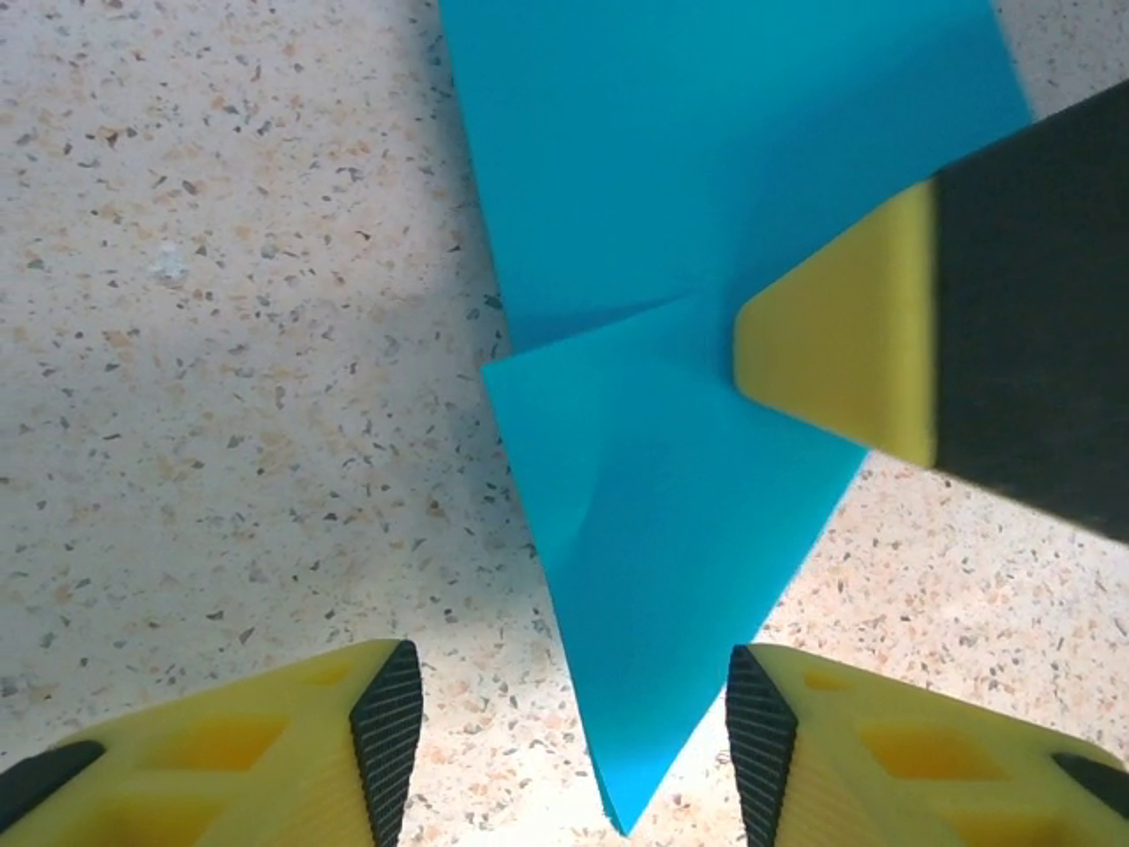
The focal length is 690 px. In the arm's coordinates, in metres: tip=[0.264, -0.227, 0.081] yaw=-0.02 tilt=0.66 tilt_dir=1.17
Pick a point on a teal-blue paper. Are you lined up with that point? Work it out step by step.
Teal-blue paper: at (672, 149)
Going straight down, the gripper lands at: (490, 608)
Error right in the picture ≈ 0.043 m
Error up in the picture ≈ 0.115 m
Picture right, in the arm's axes = (cos(yaw), sin(yaw)) = (cos(-0.02), sin(-0.02)) = (1.000, -0.020)
Picture up, in the arm's axes = (-sin(yaw), cos(yaw)) = (0.020, 1.000)
Move = error right · picture right + error up · picture up = 0.043 · (1.000, -0.020) + 0.115 · (0.020, 1.000) = (0.045, 0.114) m
Goal = tip + move = (0.264, -0.227) + (0.045, 0.114) = (0.309, -0.113) m
Length of the move = √(0.045² + 0.114²) = 0.123 m
Lined up (within 0.02 m)? 0.123 ≥ 0.02, so no
